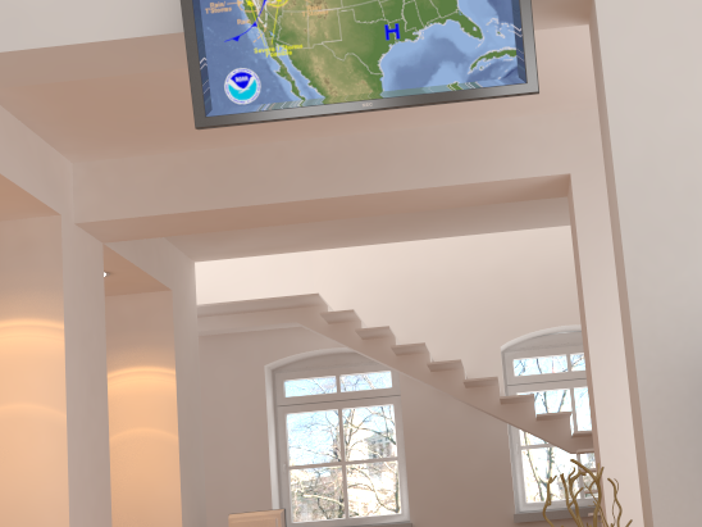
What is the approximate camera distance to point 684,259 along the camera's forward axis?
433 cm

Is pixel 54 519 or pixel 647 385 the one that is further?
pixel 54 519

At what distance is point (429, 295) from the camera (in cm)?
1099

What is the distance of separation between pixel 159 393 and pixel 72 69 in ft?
14.6

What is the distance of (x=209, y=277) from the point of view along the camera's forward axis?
37.3 feet

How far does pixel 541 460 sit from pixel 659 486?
28.0 ft

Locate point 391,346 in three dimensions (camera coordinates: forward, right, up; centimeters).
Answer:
(980, 35, -72)

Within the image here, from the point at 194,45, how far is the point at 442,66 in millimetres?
997

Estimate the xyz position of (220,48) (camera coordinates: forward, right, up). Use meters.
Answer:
(4.68, -0.51, 0.86)

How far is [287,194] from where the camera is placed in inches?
285

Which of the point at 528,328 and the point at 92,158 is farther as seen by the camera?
the point at 528,328

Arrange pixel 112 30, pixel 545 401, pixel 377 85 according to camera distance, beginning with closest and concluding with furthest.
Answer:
pixel 377 85
pixel 112 30
pixel 545 401

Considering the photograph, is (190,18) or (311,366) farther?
(311,366)

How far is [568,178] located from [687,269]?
112 inches

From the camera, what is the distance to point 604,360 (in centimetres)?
670

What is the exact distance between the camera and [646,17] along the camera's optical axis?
15.0ft

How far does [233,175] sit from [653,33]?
3406mm

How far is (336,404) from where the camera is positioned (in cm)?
1122

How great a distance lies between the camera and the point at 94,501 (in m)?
7.18

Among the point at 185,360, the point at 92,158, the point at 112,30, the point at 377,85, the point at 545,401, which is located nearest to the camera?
the point at 377,85

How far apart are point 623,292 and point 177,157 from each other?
373 cm

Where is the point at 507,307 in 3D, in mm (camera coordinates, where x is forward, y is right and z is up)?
(10849, 1509, -417)

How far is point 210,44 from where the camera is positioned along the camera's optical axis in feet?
15.4
